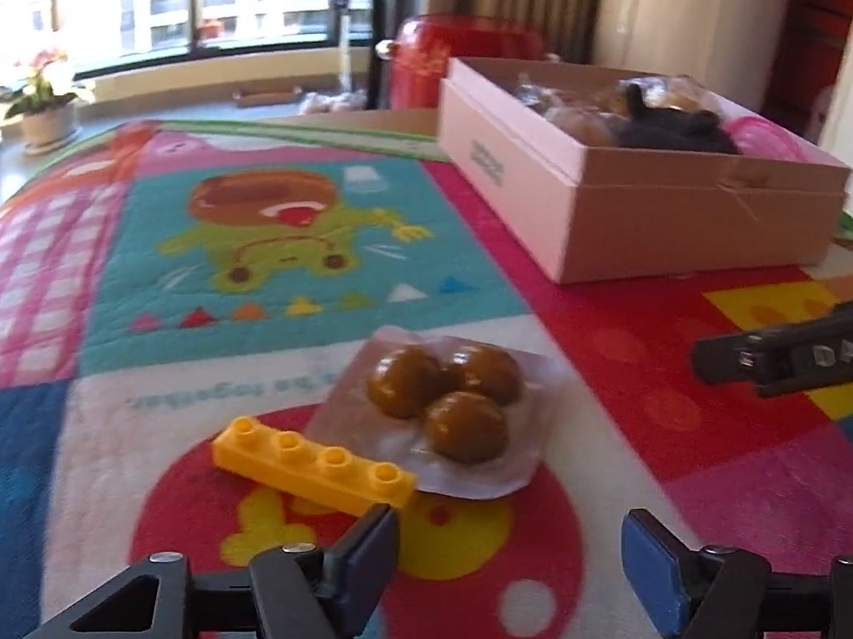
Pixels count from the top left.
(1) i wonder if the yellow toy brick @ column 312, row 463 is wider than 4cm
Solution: No.
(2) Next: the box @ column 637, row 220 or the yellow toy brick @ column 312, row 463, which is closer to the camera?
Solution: The yellow toy brick.
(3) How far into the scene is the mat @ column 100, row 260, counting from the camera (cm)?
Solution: Approximately 25.8cm.
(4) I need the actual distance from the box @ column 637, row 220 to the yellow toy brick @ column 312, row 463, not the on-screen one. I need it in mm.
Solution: Approximately 191mm.
